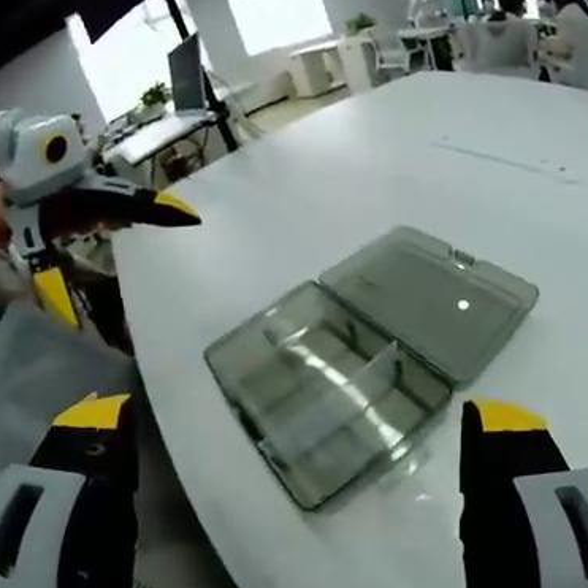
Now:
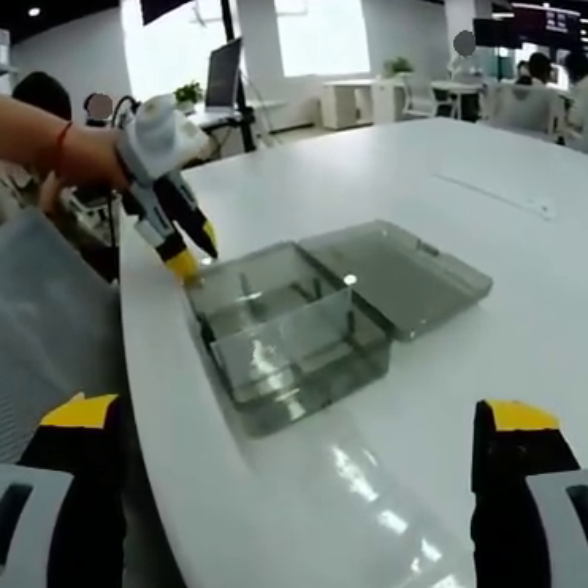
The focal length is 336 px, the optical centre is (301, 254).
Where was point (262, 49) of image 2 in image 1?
[220, 35]
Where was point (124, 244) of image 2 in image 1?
[126, 295]
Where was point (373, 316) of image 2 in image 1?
[424, 366]
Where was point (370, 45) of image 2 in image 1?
[327, 7]
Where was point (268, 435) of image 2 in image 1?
[334, 507]
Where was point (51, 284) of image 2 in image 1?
[63, 383]
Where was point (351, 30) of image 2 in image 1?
out of view
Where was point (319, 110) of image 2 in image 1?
[291, 82]
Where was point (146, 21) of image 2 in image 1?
[93, 38]
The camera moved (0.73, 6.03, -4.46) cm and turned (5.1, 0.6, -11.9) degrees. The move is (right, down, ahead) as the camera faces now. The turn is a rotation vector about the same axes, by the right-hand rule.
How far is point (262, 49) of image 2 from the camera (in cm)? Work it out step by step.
In image 1: (220, 35)
Lens distortion: too large to triangulate
Depth by eye: about 430.5 cm
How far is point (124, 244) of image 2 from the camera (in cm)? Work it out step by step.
In image 1: (126, 295)
Lens distortion: too large to triangulate
Depth by eye: about 49.1 cm
